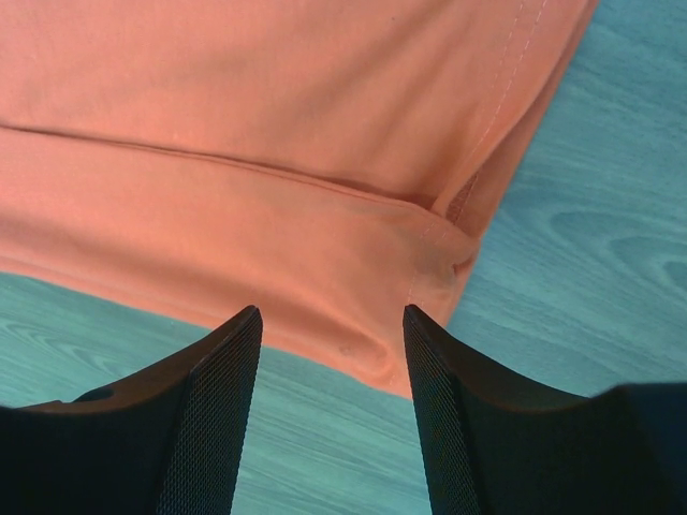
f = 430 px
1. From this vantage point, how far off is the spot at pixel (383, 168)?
16.6 cm
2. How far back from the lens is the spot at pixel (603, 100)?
13.8 cm
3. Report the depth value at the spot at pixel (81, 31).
15.8 cm
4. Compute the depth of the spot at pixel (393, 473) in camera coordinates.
28.9 cm
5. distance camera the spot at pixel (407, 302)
20.0 cm
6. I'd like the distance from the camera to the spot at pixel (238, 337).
12.1 cm
